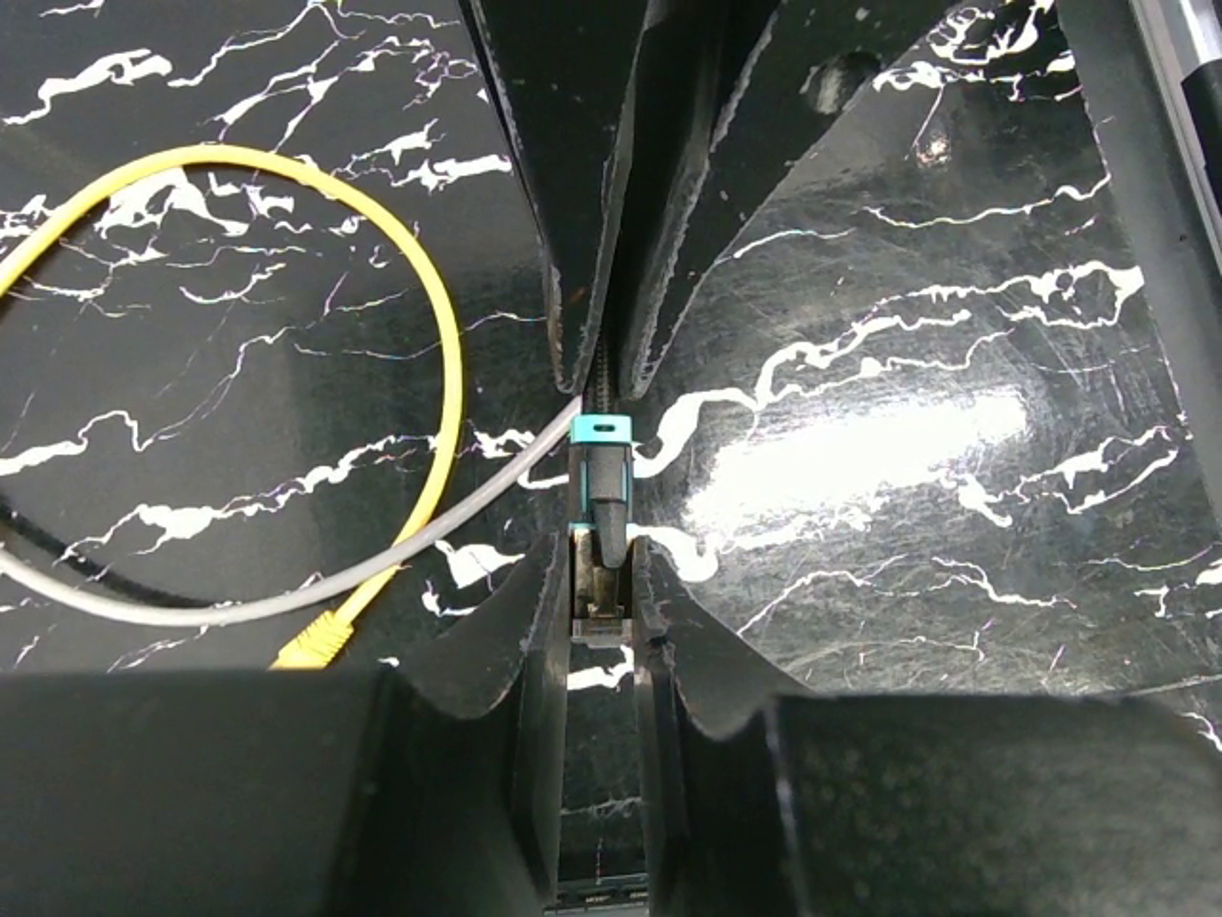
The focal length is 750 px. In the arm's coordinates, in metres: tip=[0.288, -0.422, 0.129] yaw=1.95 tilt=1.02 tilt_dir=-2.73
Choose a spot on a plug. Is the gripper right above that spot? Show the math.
Plug: pixel (602, 501)
Going straight down, the gripper lands at: (604, 561)
Gap right in the image ≈ 0.000 m
Gap up in the image ≈ 0.011 m
Image right, in the arm's axes = (cos(yaw), sin(yaw)) = (cos(1.95), sin(1.95)) = (-0.370, 0.929)
Image up, in the arm's axes = (-sin(yaw), cos(yaw)) = (-0.929, -0.370)
Move = gap right × image right + gap up × image up = 0.000 × (-0.370, 0.929) + 0.011 × (-0.929, -0.370) = (-0.010, -0.004) m
Target = tip + move = (0.288, -0.422) + (-0.010, -0.004) = (0.278, -0.426) m
Distance to move = √((-0.010)² + (-0.004)²) = 0.011 m
Lined up (within 0.02 m)? 0.011 < 0.02, so yes
